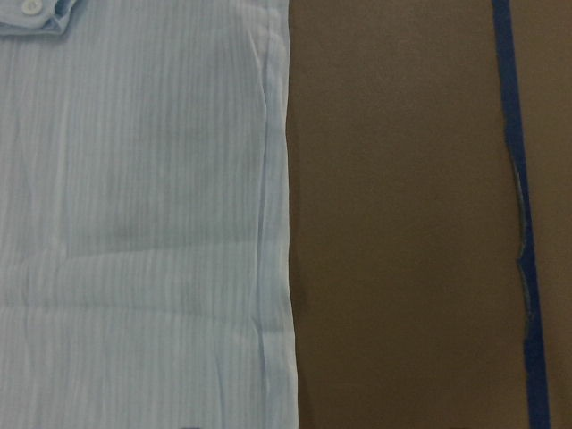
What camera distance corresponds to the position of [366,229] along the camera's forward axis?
0.219 m

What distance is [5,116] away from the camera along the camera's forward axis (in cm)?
24.5

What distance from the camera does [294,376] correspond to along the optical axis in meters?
0.209

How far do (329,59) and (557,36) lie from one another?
0.415ft

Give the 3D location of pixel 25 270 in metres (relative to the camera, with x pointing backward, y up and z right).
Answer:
(-0.229, -0.032, -0.146)

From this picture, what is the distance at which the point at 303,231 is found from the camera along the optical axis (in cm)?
22.2

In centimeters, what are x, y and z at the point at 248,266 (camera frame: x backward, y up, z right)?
(-22.0, -2.8, -2.1)

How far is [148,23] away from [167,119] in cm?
6.2

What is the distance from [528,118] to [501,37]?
0.160ft

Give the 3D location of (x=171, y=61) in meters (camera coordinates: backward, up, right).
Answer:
(-0.242, 0.089, -0.068)

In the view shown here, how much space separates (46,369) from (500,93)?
0.943 ft

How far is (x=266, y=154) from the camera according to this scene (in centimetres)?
22.9

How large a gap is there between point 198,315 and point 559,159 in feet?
0.680

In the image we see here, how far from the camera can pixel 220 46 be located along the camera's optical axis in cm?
24.1

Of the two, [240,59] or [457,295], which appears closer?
[457,295]

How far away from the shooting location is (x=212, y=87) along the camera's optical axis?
238 mm

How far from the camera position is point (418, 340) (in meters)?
0.209

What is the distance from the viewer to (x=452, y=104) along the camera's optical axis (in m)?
0.226

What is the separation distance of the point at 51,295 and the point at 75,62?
0.449 feet

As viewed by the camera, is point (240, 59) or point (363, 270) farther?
point (240, 59)
